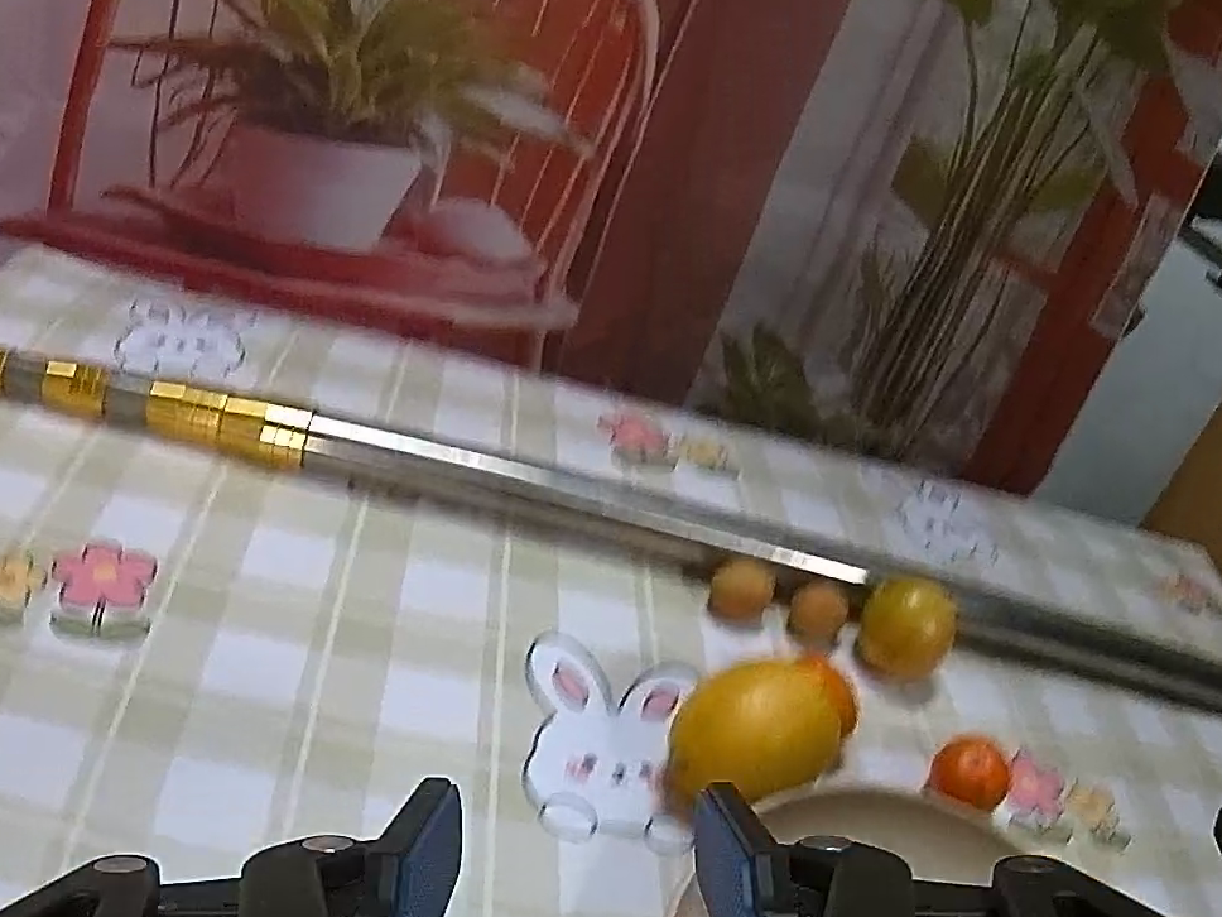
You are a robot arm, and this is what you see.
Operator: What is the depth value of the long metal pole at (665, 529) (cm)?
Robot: 41.5
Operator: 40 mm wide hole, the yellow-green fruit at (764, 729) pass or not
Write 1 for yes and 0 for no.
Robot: 0
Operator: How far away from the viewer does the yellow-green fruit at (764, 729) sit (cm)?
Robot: 30.4
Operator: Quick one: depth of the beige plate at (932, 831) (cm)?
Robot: 31.7
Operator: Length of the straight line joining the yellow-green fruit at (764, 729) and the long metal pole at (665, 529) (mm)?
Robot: 133
